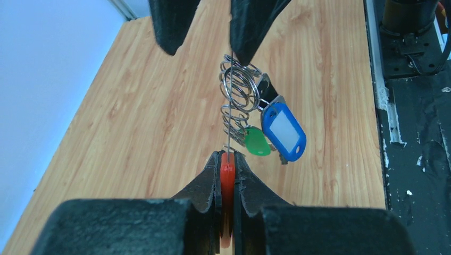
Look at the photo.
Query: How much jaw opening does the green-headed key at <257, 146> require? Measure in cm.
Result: The span of the green-headed key at <257, 146> from edge to edge is 1.4 centimetres.
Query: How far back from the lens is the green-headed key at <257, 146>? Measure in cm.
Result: From where the picture was taken, the green-headed key at <257, 146> is about 14.7 centimetres away.
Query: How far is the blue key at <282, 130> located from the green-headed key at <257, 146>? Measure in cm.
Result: The blue key at <282, 130> and the green-headed key at <257, 146> are 1.9 centimetres apart.
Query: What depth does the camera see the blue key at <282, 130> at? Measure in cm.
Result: The range from the camera to the blue key at <282, 130> is 14.1 centimetres.
